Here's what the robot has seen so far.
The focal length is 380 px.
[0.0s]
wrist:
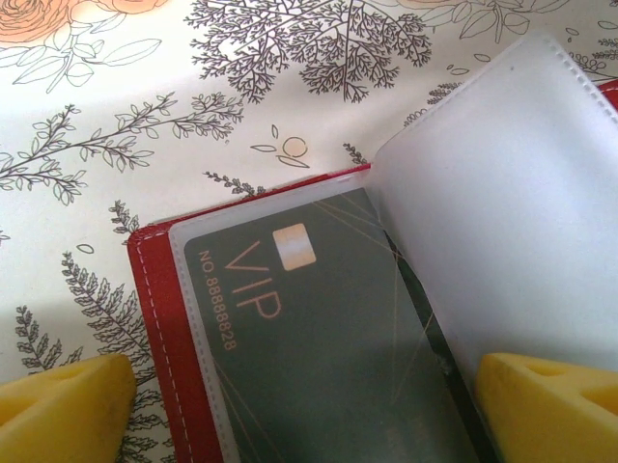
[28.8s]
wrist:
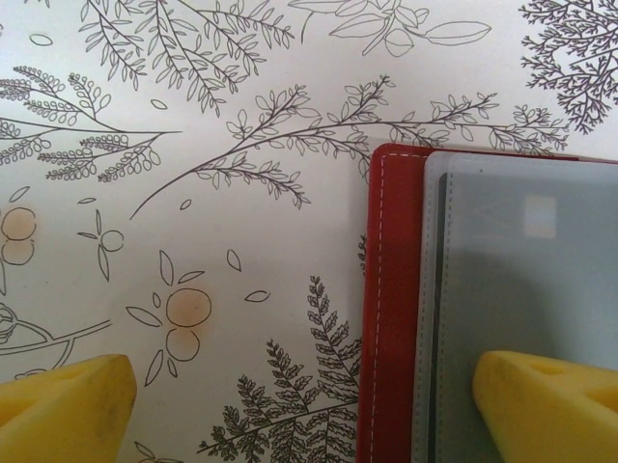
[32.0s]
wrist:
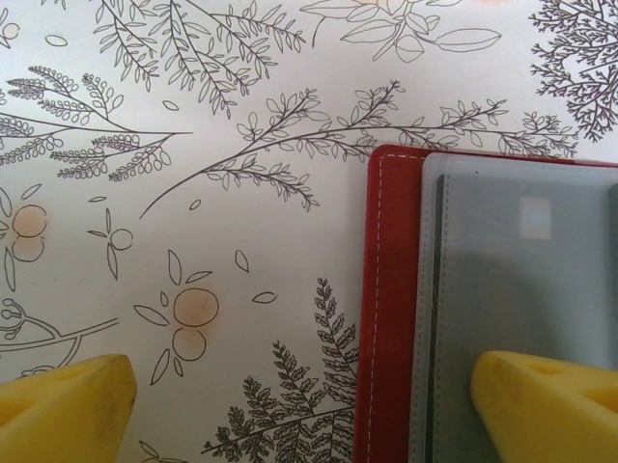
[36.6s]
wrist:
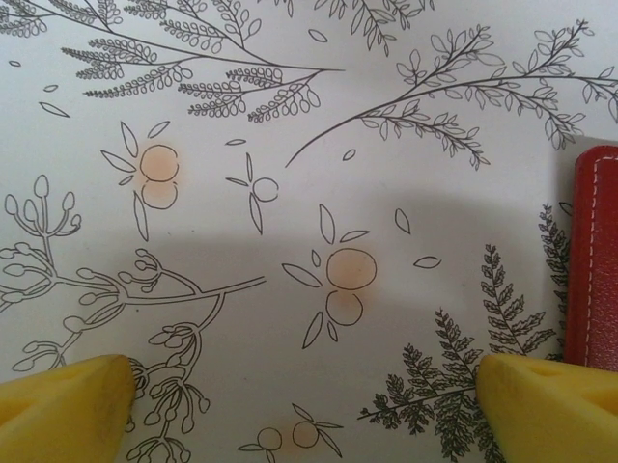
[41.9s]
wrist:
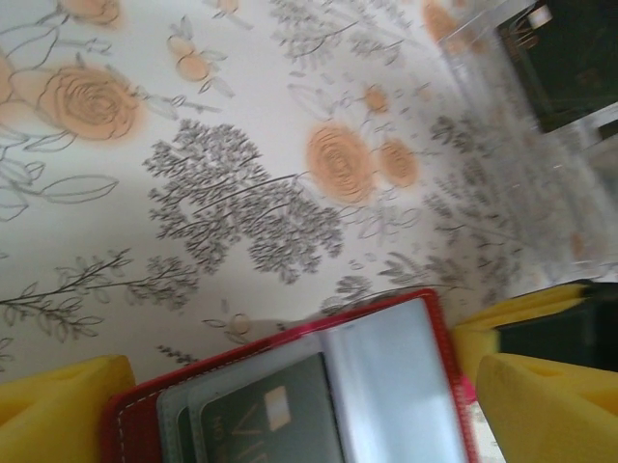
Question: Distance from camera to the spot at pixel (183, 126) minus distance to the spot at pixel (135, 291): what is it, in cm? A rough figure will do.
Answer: 2 cm

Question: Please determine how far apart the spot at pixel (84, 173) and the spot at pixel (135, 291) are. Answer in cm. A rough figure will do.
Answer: 4 cm

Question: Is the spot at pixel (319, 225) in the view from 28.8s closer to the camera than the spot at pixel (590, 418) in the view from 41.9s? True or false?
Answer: false

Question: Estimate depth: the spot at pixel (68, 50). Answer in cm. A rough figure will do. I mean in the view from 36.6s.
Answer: 10 cm

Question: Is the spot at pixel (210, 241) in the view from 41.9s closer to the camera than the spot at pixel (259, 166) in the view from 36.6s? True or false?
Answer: false

